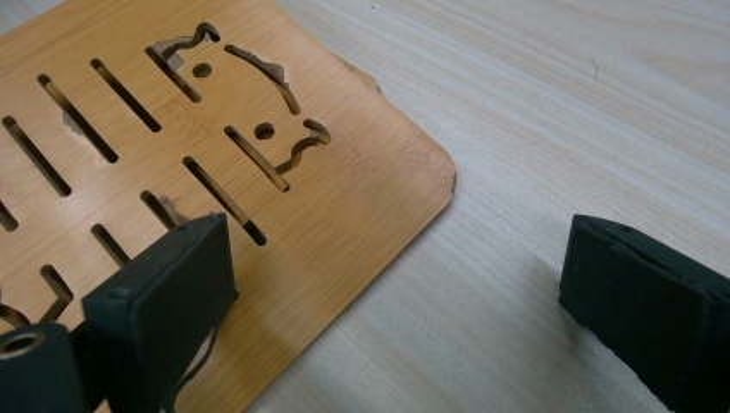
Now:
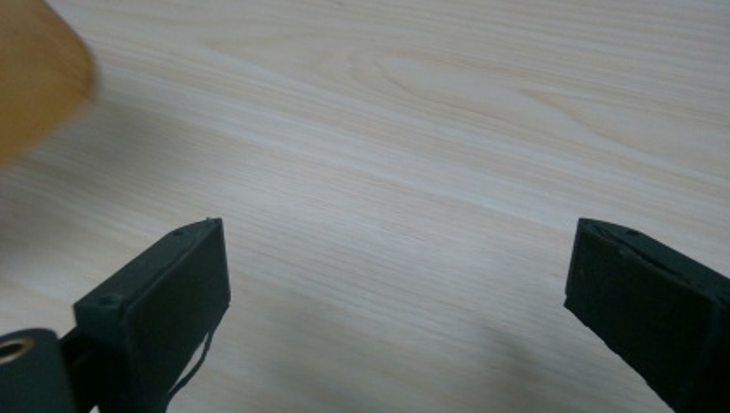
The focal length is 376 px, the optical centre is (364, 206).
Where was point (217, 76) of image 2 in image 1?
[674, 120]
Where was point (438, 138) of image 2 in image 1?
out of view
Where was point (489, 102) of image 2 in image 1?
out of view
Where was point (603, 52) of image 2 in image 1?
out of view
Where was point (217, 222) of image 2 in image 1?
on the gripper
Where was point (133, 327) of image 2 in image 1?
on the gripper
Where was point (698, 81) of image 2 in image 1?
out of view
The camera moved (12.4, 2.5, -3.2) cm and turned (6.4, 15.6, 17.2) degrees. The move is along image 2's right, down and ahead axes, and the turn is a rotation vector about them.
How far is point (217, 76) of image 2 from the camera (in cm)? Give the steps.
Same point in image 1: (674, 120)
Lens distortion: small
Corrected for the turn = (674, 120) rotated by (-6.4, -15.6, -17.2) degrees = (501, 113)
Parallax in x = 501 − 217 = 284 px
Pixels from centre = 501 − 364 = 137 px
Depth = (focal length × move right − pixels from centre × move ahead) / parallax = (376 × 12.4 − 137 × (-3.2)) / 284 = (4662.4 − (-438.4)) / 284 = 5100.8 / 284 = 18.0 cm
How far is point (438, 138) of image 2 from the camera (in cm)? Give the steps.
Same point in image 1: out of view, so can't triangulate
Estimated depth ≈ 15.6 cm
